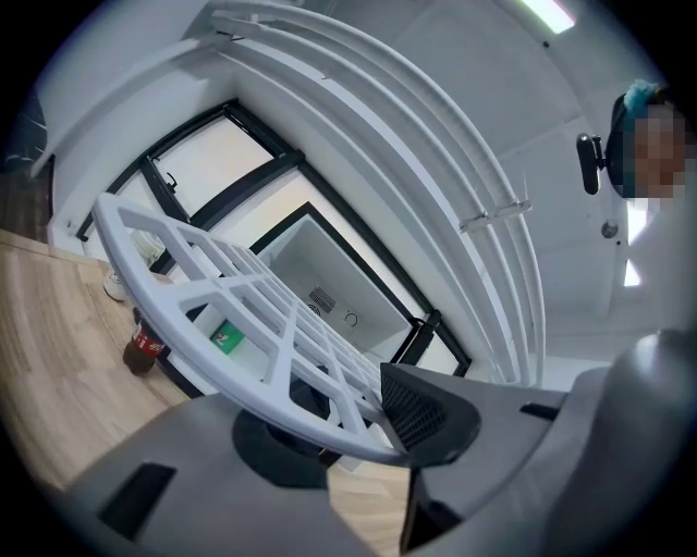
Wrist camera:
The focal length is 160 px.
<question>How far into the scene is the surface at (380, 288), counting from the camera in inches?</question>
<answer>14.6 in</answer>
<question>How far is the surface at (380, 288) located from the surface at (464, 246) in inches?</question>
<answer>37.2 in</answer>
<question>Estimate the distance between the camera and the surface at (481, 320). Use inches.</question>
<answer>47.9 in</answer>
